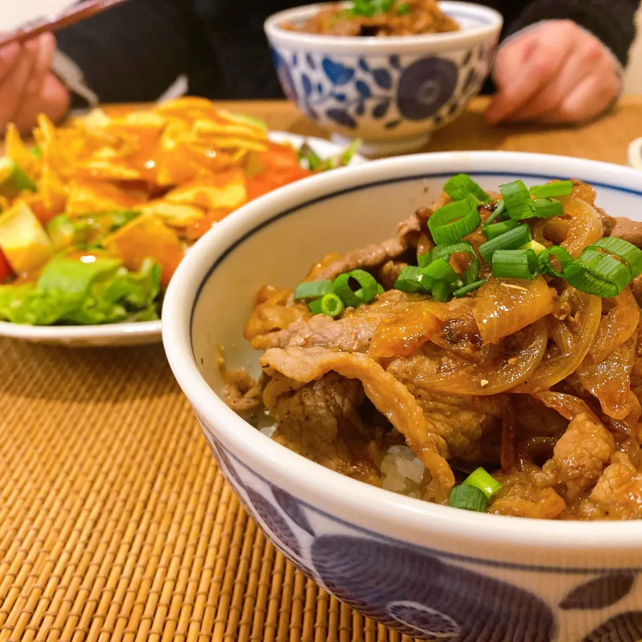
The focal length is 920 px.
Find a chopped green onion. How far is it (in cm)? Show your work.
Position in the image: (597, 273)
Edges: (565, 267), (630, 281)
Span in pixels = sqrt((630 - 565)**2 + (281 - 267)**2) = 66 px
True span ~ 1.4 cm
Distance = focal length * true span / span in pixels = 920 * 1.4 / 66 = 19.5 cm
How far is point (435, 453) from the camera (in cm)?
19.8
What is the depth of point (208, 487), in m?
0.262
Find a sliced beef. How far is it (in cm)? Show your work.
Position in the image: (377, 394)
Edges: (273, 348), (453, 476)
Span in pixels = sqrt((453 - 273)**2 + (476 - 348)**2) = 221 px
True span ~ 4.8 cm
Distance = focal length * true span / span in pixels = 920 * 4.8 / 221 = 20.0 cm
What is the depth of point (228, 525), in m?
0.248
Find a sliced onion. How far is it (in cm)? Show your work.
Position in the image: (472, 374)
Edges: (396, 378), (542, 358)
Span in pixels = sqrt((542 - 396)**2 + (378 - 358)**2) = 147 px
True span ~ 3.3 cm
Distance = focal length * true span / span in pixels = 920 * 3.3 / 147 = 20.7 cm
